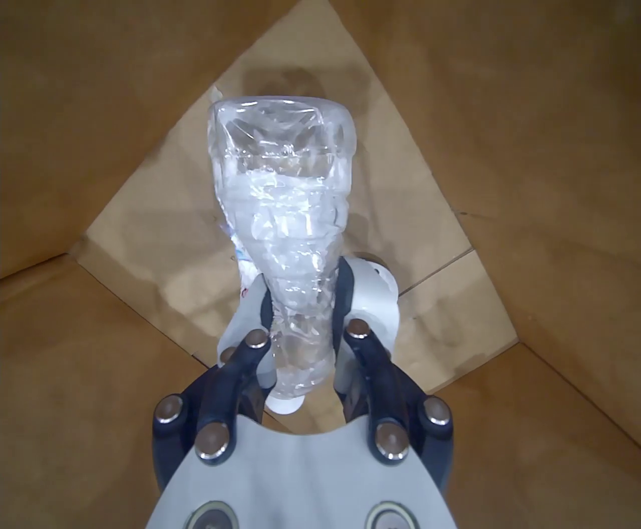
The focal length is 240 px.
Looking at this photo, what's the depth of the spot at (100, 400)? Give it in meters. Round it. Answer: 0.12 meters
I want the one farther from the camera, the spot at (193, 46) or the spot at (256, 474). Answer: the spot at (193, 46)
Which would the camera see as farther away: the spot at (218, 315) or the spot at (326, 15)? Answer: the spot at (218, 315)
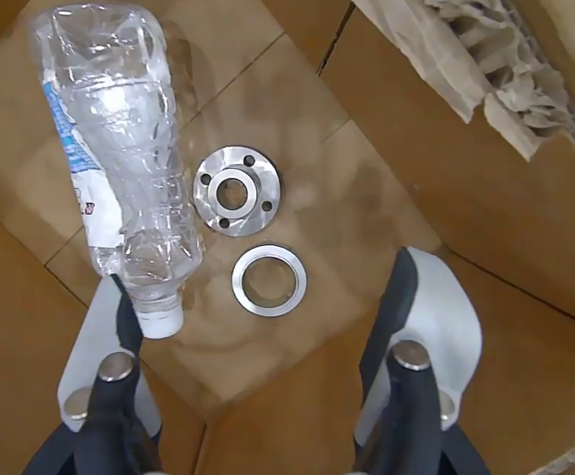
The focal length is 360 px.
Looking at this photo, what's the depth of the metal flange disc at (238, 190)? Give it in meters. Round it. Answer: 0.23 meters
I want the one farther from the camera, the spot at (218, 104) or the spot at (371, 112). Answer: the spot at (218, 104)
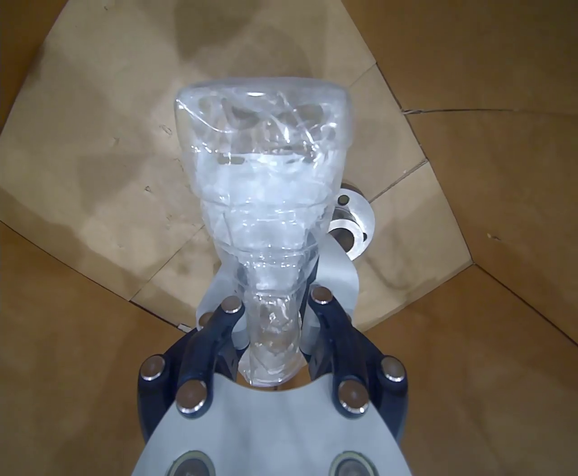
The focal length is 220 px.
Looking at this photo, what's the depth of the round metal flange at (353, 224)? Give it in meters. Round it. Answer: 0.13 meters
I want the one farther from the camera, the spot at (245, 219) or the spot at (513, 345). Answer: the spot at (513, 345)
